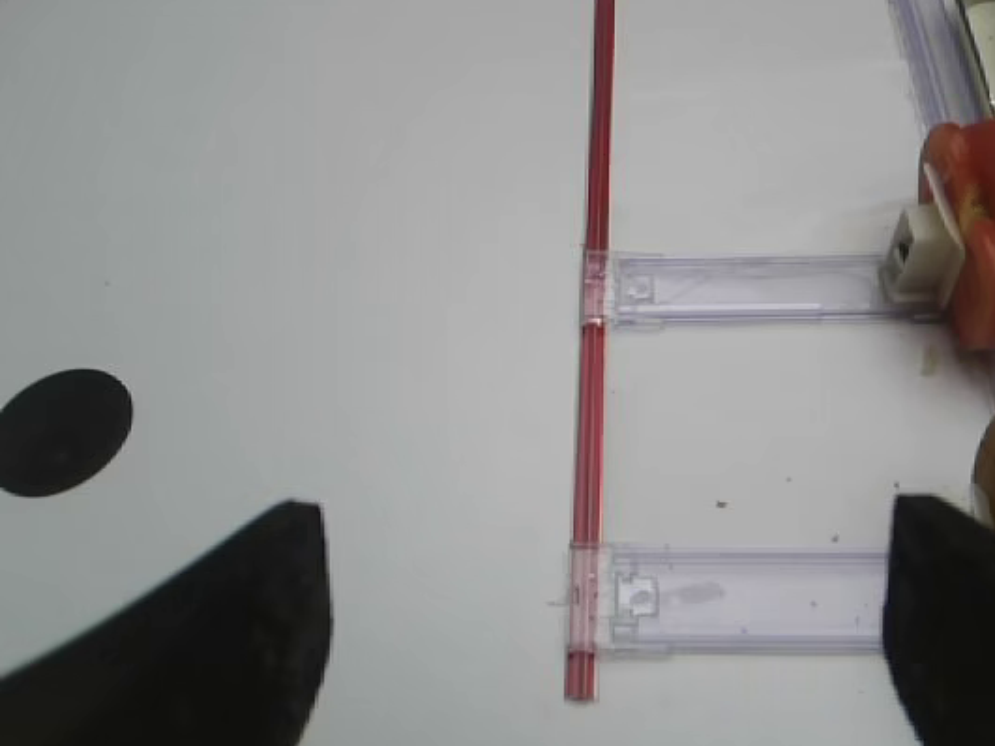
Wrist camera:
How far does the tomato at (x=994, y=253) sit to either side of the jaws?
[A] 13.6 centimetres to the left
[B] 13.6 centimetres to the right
[B]
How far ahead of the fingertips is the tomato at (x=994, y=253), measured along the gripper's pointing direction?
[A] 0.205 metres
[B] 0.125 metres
[A]
